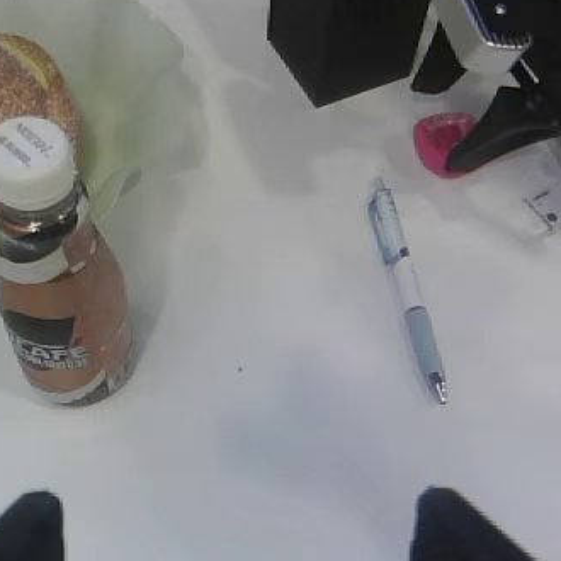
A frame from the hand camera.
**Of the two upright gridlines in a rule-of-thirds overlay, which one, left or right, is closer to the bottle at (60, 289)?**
left

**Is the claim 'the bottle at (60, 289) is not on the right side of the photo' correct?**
yes

